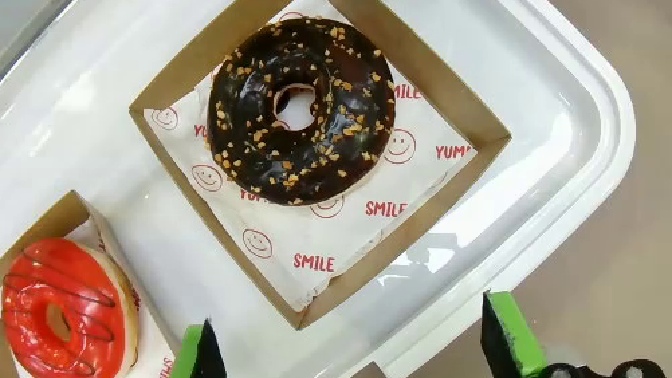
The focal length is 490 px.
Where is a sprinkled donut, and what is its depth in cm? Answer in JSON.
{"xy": [281, 164], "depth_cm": 21.3}
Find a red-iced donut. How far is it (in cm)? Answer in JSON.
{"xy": [69, 311], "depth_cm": 21.8}
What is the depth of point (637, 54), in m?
0.234
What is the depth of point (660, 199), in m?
0.222
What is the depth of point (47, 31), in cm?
28.3
